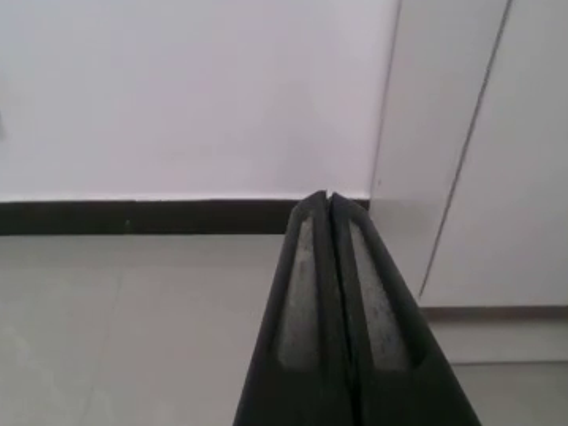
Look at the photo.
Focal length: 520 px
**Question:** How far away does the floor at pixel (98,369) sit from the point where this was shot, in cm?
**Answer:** ~71.9 centimeters

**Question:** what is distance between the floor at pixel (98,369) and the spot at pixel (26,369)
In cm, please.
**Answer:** ~10.1 centimeters

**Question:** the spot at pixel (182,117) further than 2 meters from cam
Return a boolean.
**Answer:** False

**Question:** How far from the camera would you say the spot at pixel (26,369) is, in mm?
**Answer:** ~713 millimeters

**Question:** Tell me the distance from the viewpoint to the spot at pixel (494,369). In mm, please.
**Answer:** ~748 millimeters

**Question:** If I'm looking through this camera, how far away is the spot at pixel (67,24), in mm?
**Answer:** ~669 millimeters

